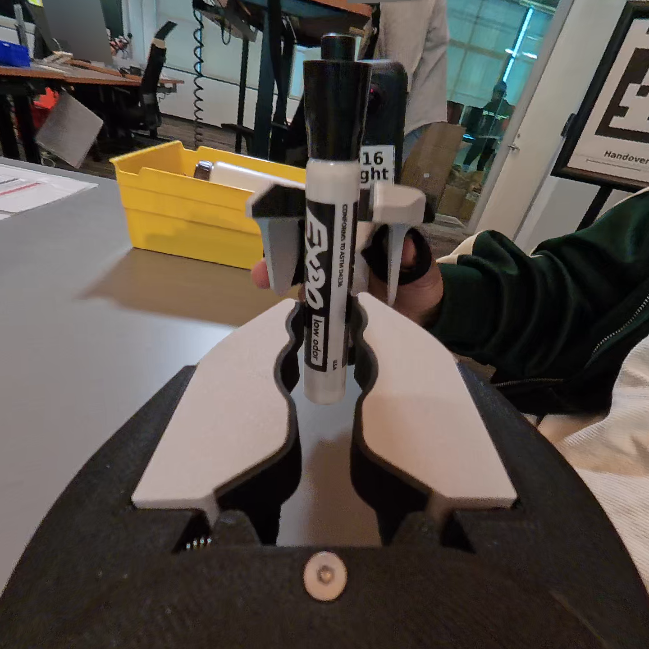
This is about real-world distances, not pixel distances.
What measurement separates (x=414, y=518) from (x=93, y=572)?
0.050 m

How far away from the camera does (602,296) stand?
0.336m

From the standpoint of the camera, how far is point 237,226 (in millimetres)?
438

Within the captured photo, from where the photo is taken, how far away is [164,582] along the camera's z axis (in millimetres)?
49

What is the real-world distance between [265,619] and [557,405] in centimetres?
38.6

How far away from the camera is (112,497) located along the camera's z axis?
2.53 inches

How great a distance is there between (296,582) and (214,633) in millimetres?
11

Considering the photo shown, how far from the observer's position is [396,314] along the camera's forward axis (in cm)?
11.4

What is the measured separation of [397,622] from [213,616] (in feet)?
0.077

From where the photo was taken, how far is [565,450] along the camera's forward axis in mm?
293

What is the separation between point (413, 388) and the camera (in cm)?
8.6

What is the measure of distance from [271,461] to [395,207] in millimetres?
115

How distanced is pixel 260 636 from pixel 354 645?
0.011 meters

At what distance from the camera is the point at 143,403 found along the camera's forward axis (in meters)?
0.262

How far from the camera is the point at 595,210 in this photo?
80.6 cm

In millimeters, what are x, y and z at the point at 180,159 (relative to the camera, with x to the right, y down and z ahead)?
(-226, -259, 581)

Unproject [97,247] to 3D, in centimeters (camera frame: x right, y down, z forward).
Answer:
(-27.4, -9.2, 44.6)

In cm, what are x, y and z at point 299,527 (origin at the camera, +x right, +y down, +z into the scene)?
(-1.4, 11.7, 20.8)
